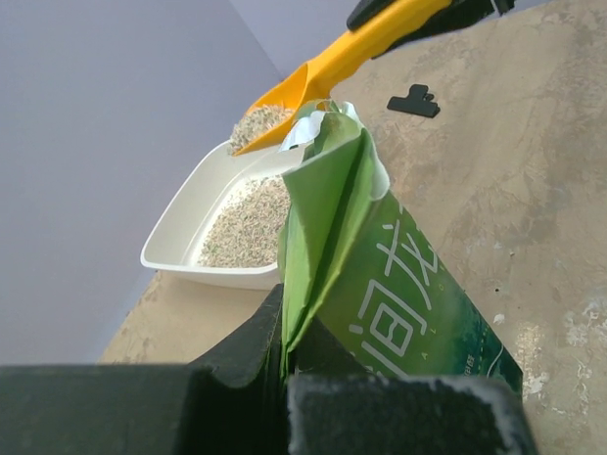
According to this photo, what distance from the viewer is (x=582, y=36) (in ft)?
1.571

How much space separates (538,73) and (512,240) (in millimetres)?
262

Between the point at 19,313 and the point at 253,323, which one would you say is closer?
the point at 253,323

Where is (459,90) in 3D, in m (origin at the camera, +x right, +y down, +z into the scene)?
(0.227, -0.199, 0.548)

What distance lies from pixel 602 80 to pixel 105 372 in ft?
1.808

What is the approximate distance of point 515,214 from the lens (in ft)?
1.235

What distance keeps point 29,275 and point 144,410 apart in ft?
2.339

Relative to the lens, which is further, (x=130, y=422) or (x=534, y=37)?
(x=534, y=37)

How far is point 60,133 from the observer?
63.5cm

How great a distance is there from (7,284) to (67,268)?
81mm

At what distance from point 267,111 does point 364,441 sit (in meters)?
0.333

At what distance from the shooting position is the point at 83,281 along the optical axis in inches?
26.03

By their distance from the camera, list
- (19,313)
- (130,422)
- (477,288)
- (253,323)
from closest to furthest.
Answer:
(130,422)
(253,323)
(477,288)
(19,313)

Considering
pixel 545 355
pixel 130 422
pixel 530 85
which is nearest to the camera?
pixel 130 422

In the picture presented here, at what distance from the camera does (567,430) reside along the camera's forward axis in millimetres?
253

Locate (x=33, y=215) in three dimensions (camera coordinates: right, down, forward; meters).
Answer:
(-0.428, -0.019, 0.610)

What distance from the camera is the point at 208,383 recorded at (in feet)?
0.131

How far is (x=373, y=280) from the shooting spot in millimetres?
169

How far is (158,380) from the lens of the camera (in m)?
0.033

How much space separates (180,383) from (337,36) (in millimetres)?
894

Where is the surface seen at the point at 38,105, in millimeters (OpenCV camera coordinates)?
(-422, -195, 614)

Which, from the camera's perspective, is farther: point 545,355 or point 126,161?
point 126,161

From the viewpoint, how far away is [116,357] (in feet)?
2.015
